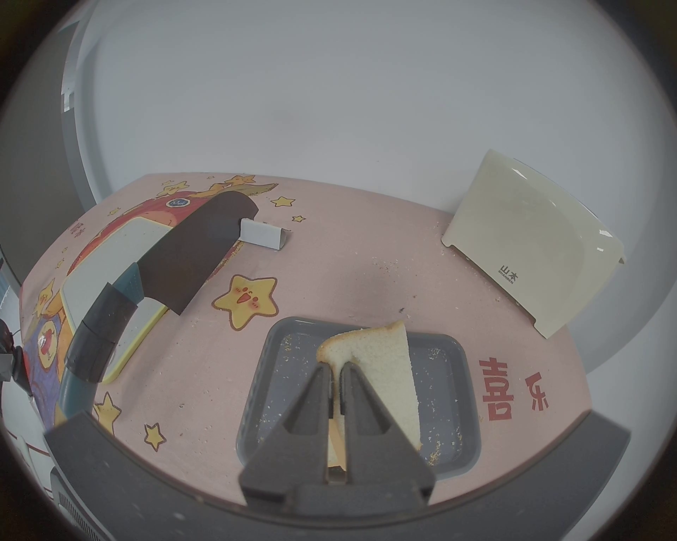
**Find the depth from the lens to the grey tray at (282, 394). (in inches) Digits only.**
4.1

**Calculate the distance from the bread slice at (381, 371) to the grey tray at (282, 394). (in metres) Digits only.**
0.067

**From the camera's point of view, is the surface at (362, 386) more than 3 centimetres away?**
yes

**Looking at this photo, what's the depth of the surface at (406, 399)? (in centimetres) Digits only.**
8.8

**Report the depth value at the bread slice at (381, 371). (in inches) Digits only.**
3.5

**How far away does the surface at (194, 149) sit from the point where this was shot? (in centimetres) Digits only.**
35.9

